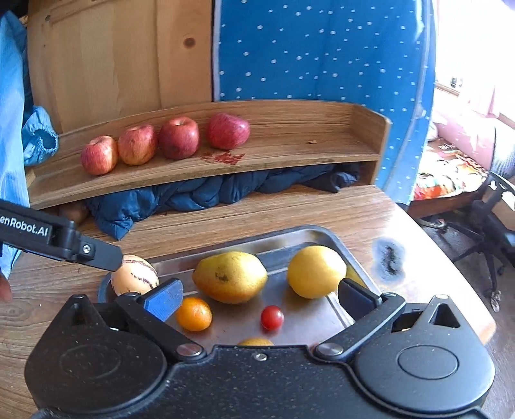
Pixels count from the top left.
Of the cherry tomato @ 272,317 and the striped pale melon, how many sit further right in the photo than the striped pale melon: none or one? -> one
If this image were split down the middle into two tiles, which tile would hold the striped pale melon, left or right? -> left
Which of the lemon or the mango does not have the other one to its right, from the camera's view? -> the lemon
